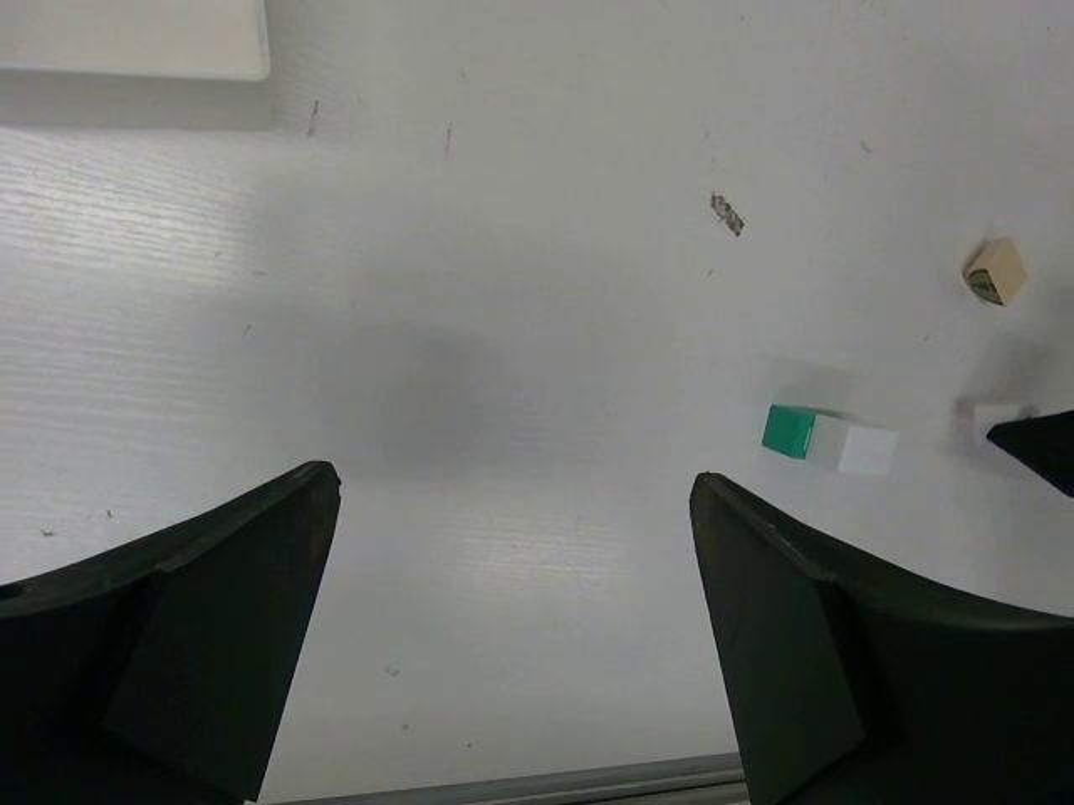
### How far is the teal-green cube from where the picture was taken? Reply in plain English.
About 43.0cm.

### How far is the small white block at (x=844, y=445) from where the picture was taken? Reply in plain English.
About 39.9cm.

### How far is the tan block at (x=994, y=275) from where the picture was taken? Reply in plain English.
About 46.7cm.

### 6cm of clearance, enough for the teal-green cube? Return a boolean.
True

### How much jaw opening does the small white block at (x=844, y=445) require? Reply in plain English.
Looks like 3.2cm.

